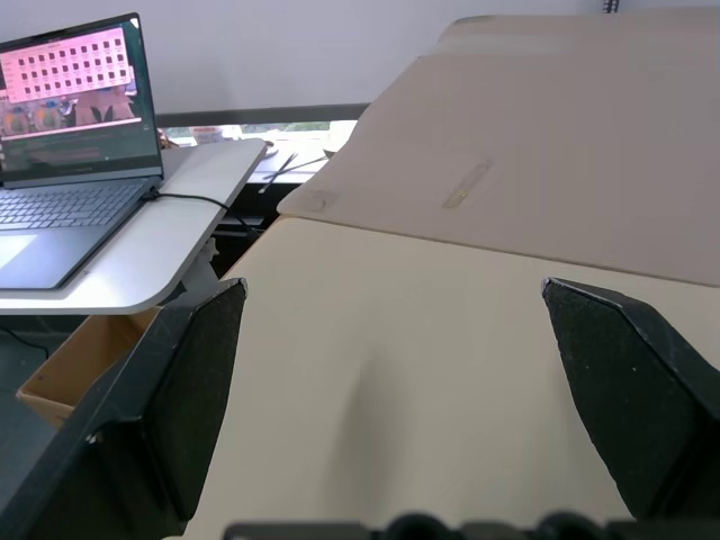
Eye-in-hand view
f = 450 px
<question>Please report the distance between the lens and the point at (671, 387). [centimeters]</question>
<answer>Roughly 6.3 cm from the viewpoint.</answer>
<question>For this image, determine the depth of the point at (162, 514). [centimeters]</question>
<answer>It's roughly 6.8 cm from the lens.</answer>
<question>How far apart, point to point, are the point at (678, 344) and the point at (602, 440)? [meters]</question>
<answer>Straight line: 0.023 m.</answer>
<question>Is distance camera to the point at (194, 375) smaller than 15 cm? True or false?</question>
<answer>true</answer>
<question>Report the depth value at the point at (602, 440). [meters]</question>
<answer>The camera is 0.080 m from the point at (602, 440).</answer>
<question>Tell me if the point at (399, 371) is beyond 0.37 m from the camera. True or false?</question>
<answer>false</answer>
